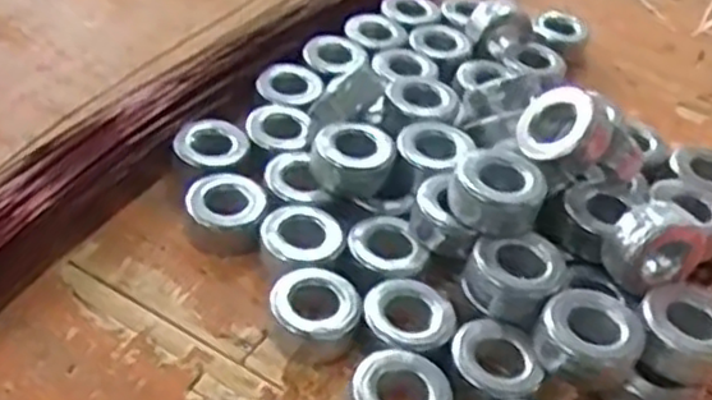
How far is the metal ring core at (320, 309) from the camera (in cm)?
56.1
